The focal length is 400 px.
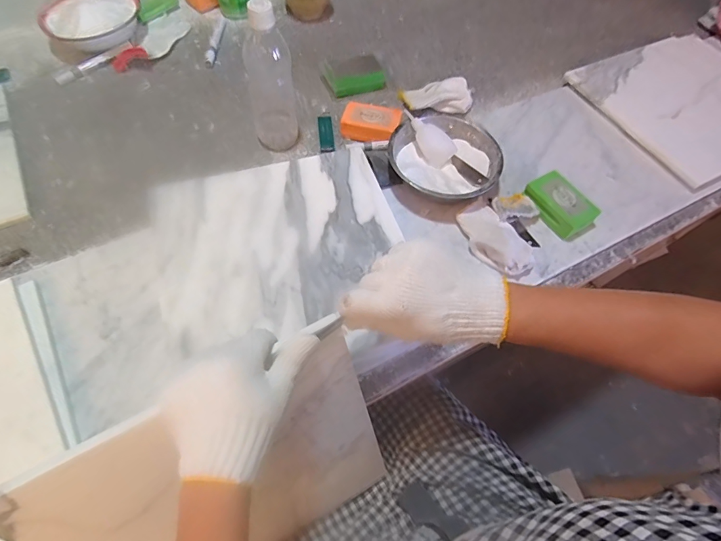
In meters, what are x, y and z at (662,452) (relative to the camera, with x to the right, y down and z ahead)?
(0.833, 0.502, 1.105)

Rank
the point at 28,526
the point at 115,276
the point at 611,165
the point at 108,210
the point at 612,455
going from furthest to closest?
the point at 612,455
the point at 611,165
the point at 108,210
the point at 115,276
the point at 28,526

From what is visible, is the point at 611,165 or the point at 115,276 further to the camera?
the point at 611,165

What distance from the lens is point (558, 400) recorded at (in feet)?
4.040

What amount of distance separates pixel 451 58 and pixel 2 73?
0.793 m

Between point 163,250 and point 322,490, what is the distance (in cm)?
35.1

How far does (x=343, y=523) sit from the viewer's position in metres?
0.504

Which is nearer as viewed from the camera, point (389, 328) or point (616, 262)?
point (389, 328)

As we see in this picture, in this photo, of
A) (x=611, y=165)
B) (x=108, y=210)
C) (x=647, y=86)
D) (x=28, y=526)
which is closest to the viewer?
(x=28, y=526)

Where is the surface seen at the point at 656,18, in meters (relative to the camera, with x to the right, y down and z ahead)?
(0.698, -0.594, 0.946)

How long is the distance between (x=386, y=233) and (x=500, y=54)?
53.6 centimetres

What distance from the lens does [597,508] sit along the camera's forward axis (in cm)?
23.5

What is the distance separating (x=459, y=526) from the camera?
383mm

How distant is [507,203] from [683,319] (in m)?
0.320

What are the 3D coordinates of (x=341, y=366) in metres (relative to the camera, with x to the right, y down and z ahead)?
(-0.019, 0.095, 0.398)

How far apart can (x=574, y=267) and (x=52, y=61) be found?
0.931 meters

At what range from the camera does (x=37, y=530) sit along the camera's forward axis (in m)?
0.317

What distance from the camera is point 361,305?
1.085ft

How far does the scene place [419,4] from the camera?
87.2 centimetres

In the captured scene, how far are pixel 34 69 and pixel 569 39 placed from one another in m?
1.022

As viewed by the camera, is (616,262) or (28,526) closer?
(28,526)

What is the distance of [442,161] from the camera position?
610 millimetres

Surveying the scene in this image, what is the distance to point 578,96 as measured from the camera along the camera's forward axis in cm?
73.7
